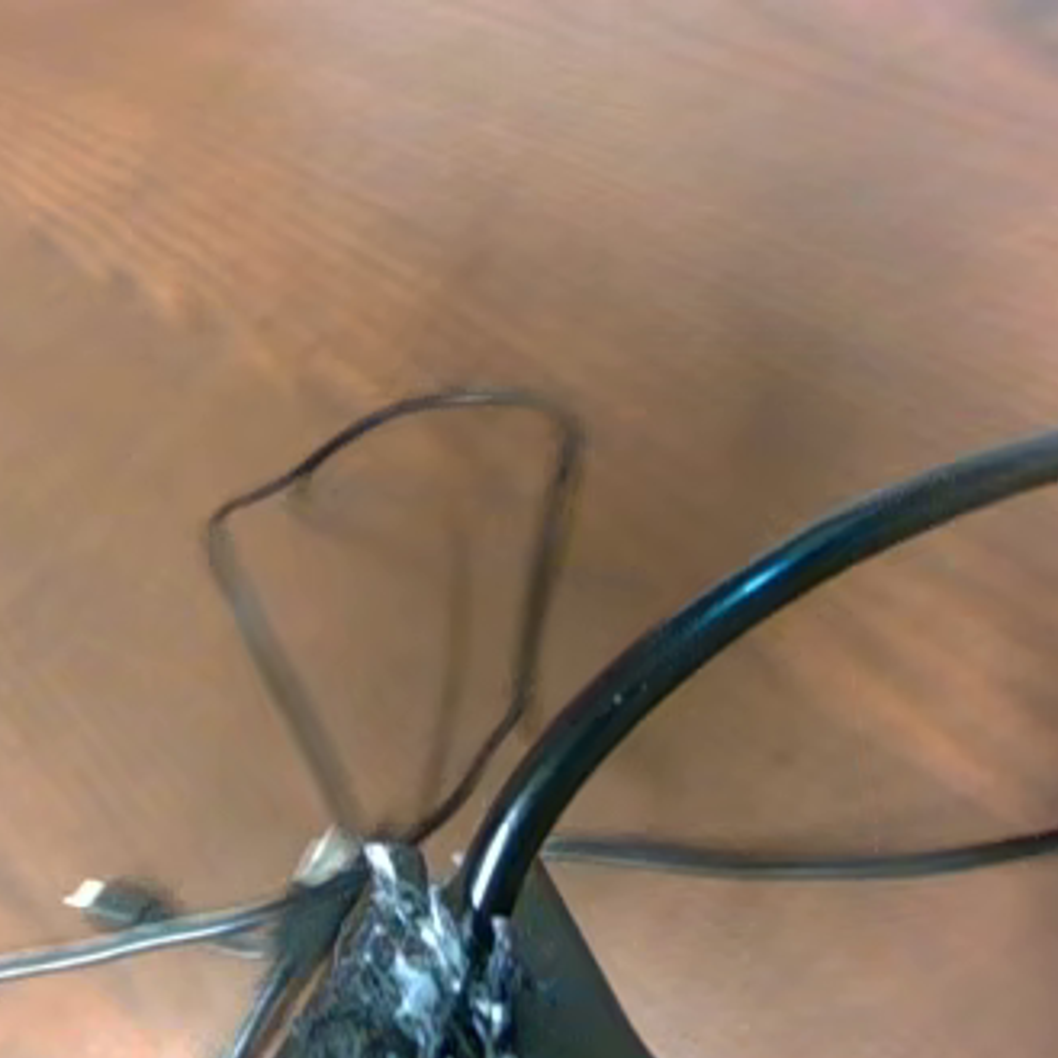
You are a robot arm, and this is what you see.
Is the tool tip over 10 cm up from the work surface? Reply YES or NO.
YES

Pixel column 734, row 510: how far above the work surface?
0.0 cm

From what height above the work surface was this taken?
26.5 cm

